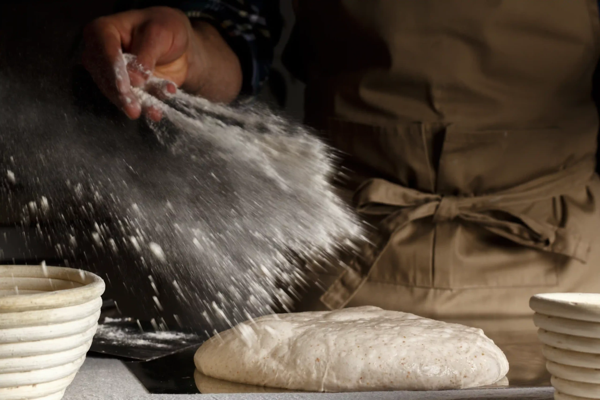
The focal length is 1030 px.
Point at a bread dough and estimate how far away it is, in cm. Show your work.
Position in the image: (352, 352)
Edge pixels: (196, 352), (503, 354)
Size in the image = sqrt((503 - 196)**2 + (354 - 352)**2) = 307 px
Physical size ~ 27.0 cm
Depth = focal length * physical size / size in the image = 1030 * 27.0 / 307 = 90.6 cm
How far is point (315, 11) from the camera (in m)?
1.199
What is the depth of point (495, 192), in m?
1.127
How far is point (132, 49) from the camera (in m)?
1.059
